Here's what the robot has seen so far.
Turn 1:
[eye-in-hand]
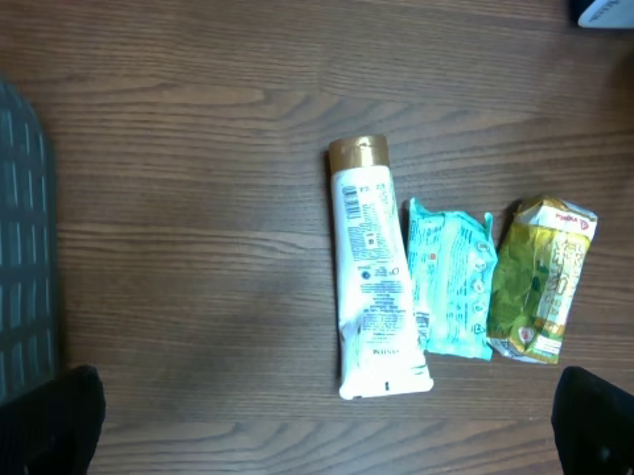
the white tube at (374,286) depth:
34.0 cm
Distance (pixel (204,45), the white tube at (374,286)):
24.8 cm
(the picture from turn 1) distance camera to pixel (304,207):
37.0 cm
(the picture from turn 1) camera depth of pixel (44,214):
30.1 cm
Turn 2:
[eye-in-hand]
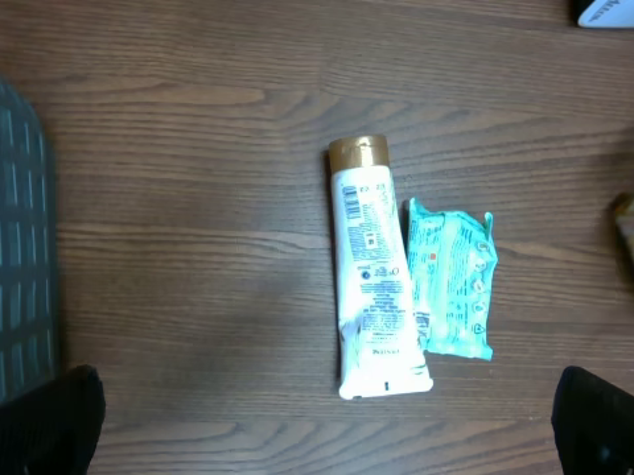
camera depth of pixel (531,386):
38.7 cm
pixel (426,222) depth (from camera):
35.6 cm
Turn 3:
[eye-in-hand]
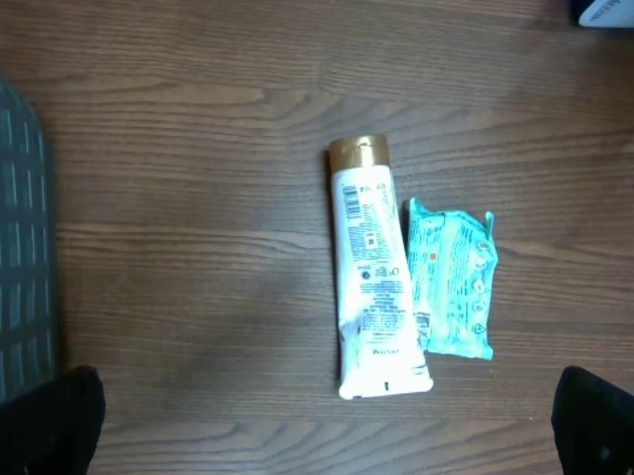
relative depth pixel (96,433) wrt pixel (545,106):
-30.2 cm
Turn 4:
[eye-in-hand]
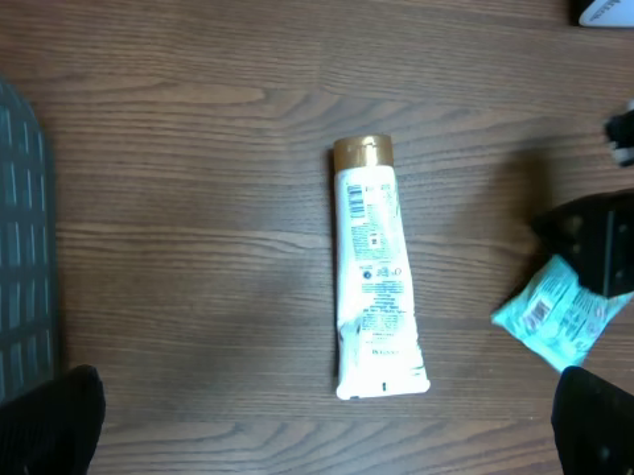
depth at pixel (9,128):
25.6 cm
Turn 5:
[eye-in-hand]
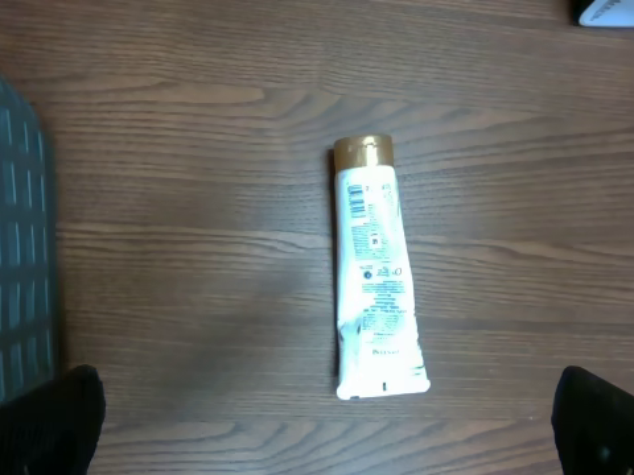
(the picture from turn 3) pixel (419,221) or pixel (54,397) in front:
Pixel (54,397)
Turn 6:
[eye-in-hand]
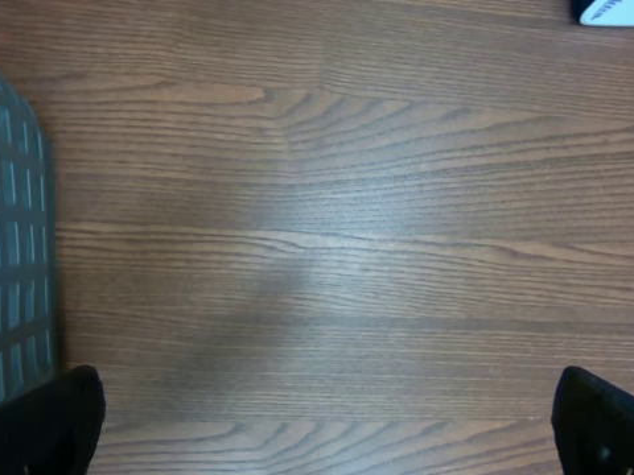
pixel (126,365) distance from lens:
34.7 cm
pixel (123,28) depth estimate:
35.5 cm
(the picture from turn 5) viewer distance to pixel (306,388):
36.3 cm
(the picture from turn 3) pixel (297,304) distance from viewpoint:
36.5 cm
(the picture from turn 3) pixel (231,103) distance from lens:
36.5 cm
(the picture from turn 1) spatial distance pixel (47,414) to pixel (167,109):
32.3 cm
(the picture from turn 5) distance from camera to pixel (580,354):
39.3 cm
